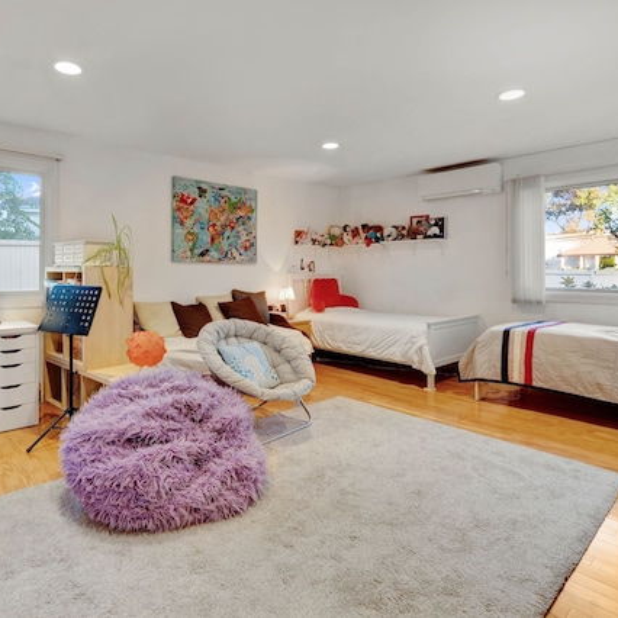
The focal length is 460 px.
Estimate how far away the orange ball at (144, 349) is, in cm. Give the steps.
Edges: (126, 349), (166, 349)
True size ≈ 25.5 cm
Size in the image = 166 - 126 = 40 px
Depth = focal length * true size / size in the image = 460 * 25.5 / 40 = 293.2 cm
